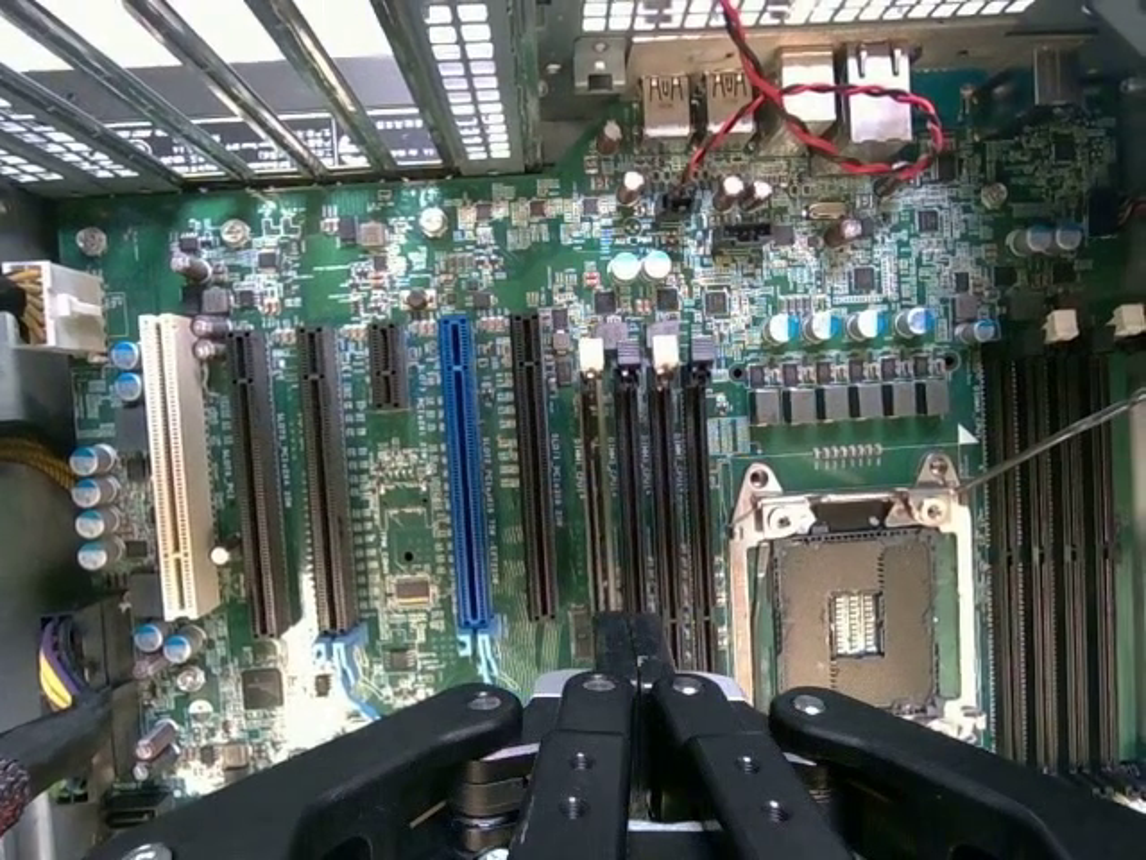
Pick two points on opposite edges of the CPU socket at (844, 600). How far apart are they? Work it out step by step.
Real span ≈ 7.8 cm
Edges: (729, 606), (974, 595)
Apparent span = √((974 - 729)² + (606 - 595)²) = 245 px
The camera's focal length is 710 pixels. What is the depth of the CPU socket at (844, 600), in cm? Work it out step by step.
Depth = focal length · real span / apparent span = 710 · 7.8 / 245 = 22.6 cm
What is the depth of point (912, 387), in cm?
21.0
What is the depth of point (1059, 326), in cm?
19.8
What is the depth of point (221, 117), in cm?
20.8
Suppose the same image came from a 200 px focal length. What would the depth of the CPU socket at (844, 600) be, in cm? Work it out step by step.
Depth = focal length · real span / apparent span = 200 · 7.8 / 245 = 6.4 cm
